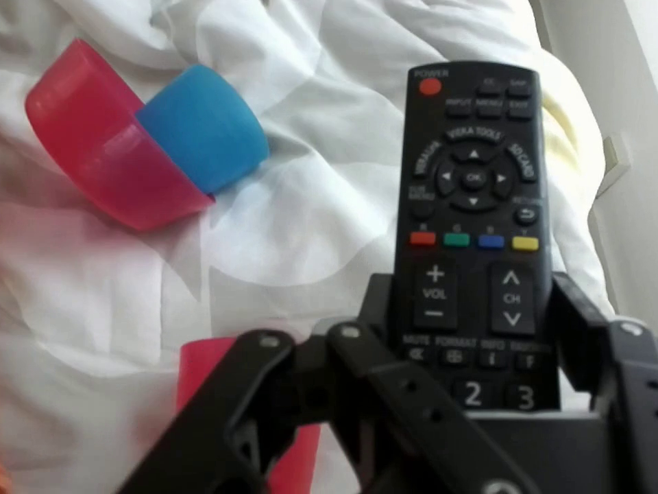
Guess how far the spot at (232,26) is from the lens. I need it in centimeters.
The camera is 38.4 centimeters from the spot at (232,26).
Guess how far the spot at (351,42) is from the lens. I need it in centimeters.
The camera is 42.5 centimeters from the spot at (351,42).
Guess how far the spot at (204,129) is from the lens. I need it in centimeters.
The camera is 31.9 centimeters from the spot at (204,129).
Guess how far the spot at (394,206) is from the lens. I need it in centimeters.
The camera is 35.7 centimeters from the spot at (394,206).
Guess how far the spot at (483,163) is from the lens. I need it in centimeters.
The camera is 16.1 centimeters from the spot at (483,163).
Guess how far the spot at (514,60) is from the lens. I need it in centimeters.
The camera is 43.2 centimeters from the spot at (514,60).
